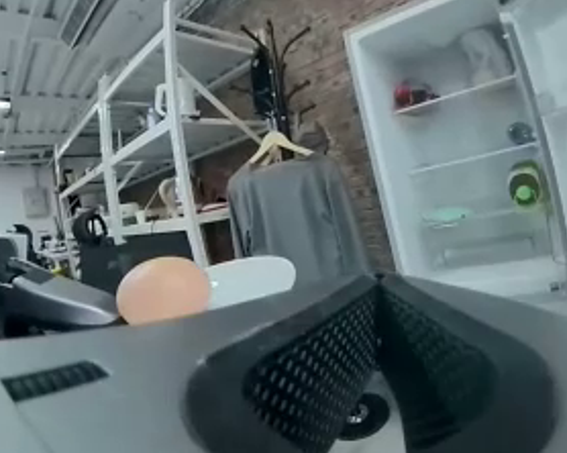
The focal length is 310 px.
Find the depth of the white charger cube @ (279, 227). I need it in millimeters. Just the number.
No white charger cube in this image.

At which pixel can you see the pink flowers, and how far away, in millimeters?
Not in this picture.

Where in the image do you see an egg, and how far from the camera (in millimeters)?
(162, 288), 176 millimeters

